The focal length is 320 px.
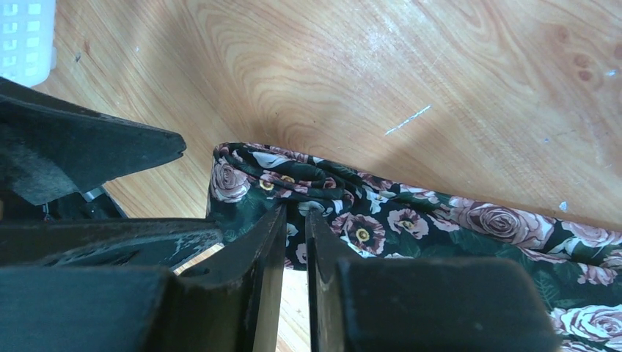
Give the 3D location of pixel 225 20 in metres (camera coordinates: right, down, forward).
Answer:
(-0.042, -0.079, 0.159)

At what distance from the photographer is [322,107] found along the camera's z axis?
0.154 meters

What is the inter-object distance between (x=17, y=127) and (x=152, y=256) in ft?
0.242

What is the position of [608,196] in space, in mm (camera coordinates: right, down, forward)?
(115, 9, 119)

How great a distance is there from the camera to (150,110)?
0.201 m

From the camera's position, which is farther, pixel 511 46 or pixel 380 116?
pixel 380 116

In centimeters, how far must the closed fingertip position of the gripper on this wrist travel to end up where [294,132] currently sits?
4.3

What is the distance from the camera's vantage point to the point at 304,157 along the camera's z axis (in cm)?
15.9

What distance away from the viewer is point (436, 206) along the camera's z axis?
0.460 ft

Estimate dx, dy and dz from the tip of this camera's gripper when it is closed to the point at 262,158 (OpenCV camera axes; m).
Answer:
(-0.015, -0.025, 0.001)

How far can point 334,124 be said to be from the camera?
0.154 m

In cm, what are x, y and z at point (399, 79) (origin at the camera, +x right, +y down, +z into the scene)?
(4.0, -4.1, 13.5)

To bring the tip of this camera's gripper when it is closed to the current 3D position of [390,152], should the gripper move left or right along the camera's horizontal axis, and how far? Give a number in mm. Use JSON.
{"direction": "right", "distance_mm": 45}

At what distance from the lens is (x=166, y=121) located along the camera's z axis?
0.653ft

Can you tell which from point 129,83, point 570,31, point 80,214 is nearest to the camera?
point 570,31

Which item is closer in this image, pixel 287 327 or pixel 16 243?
pixel 16 243

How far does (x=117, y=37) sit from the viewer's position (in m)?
0.192

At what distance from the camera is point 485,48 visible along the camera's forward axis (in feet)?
0.391

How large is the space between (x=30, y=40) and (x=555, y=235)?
11.71 inches

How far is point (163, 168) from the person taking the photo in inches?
8.46

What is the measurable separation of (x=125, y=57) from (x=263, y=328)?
0.190m

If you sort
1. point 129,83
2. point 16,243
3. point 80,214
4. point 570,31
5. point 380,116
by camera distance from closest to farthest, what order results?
1. point 16,243
2. point 570,31
3. point 380,116
4. point 129,83
5. point 80,214

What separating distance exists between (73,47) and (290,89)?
16.6 centimetres

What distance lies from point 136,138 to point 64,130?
0.028m

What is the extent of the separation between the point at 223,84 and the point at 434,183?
121mm

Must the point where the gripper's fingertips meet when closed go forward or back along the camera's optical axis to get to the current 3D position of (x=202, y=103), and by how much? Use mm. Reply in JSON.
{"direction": "forward", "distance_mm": 33}
